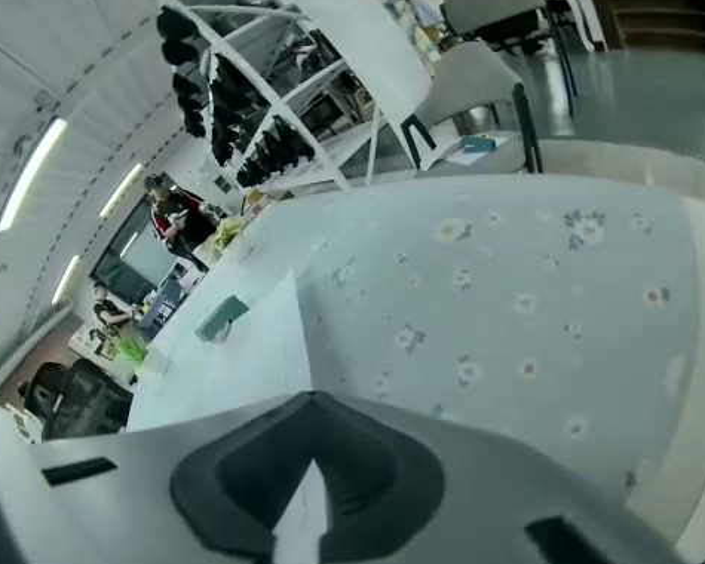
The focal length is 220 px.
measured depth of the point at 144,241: 4.1 meters
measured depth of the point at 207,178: 4.4 meters
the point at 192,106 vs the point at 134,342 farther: the point at 192,106
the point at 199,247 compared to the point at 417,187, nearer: the point at 417,187
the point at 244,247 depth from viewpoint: 0.4 meters
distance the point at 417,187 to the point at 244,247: 0.3 meters
